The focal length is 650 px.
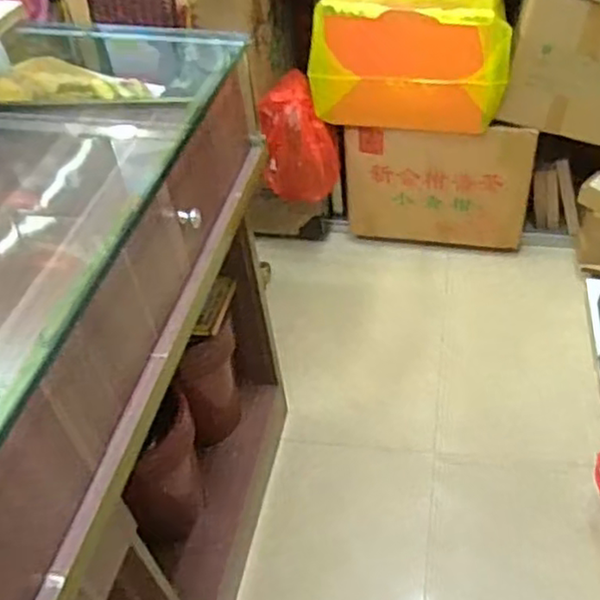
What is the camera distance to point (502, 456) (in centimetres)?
142.4

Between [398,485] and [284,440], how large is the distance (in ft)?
0.94

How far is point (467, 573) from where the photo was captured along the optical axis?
4.088 feet

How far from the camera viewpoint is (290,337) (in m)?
1.74

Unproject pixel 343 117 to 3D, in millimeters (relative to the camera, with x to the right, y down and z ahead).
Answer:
(122, -461, 1708)

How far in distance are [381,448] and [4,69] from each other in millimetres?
1168

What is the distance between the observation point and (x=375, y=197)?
1852 mm

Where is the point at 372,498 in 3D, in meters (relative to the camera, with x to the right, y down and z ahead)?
(0.163, 0.443, 1.396)

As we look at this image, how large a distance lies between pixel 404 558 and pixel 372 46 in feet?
3.83

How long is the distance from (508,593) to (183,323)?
34.91 inches

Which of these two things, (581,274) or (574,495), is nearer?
(574,495)

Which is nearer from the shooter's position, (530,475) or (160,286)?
(160,286)

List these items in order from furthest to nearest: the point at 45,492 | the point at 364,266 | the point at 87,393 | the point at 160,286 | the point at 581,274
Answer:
1. the point at 364,266
2. the point at 581,274
3. the point at 160,286
4. the point at 87,393
5. the point at 45,492

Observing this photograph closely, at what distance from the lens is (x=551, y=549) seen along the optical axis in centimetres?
125.1

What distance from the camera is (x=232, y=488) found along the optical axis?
51.25 inches

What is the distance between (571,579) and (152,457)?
84.9cm

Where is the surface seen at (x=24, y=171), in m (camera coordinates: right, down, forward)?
(-0.875, -0.408, 2.357)

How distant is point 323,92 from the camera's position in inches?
66.37

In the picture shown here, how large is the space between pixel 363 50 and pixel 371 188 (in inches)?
15.09

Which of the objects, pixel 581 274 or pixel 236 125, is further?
pixel 581 274

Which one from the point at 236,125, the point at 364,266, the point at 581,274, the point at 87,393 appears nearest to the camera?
the point at 87,393

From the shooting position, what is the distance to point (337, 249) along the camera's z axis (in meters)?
2.02

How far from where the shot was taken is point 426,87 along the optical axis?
1.61 m
